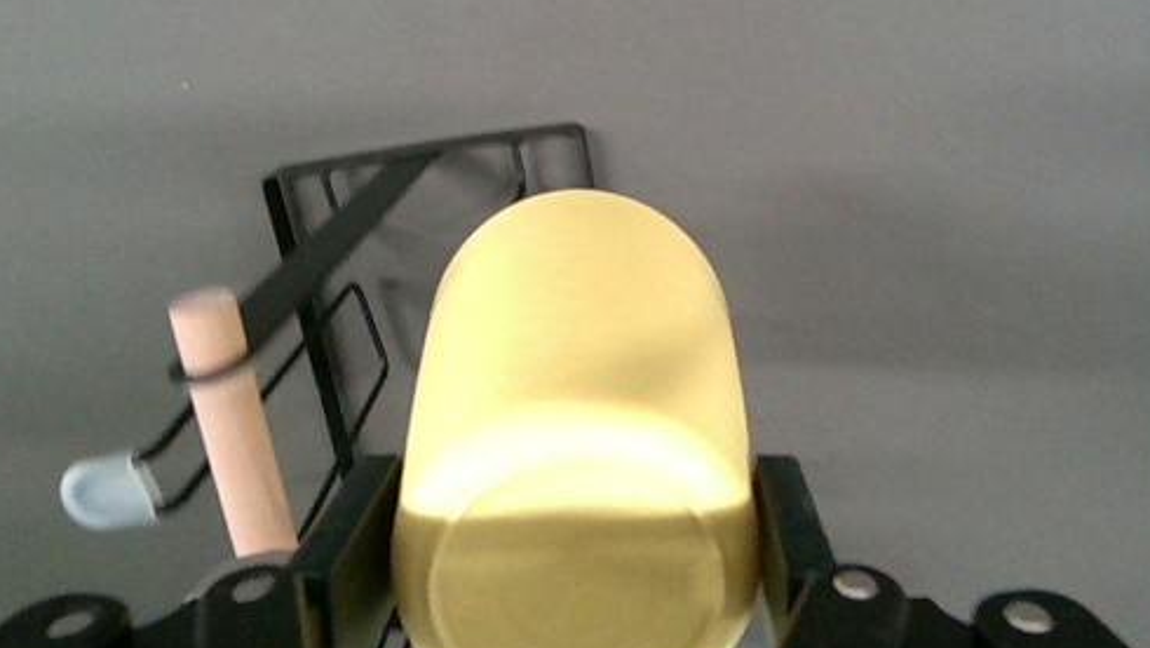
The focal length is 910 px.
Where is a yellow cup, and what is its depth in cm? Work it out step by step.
Location: (578, 529)
Opposite edges: (404, 459), (747, 459)
Size in the image = 747 − 404 = 343 px
Actual size ≈ 5.2 cm
Depth = focal length × actual size ÷ size in the image = 910 × 5.2 ÷ 343 = 13.8 cm
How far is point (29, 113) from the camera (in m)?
0.372
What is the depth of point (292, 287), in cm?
24.1
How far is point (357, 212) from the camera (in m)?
0.297
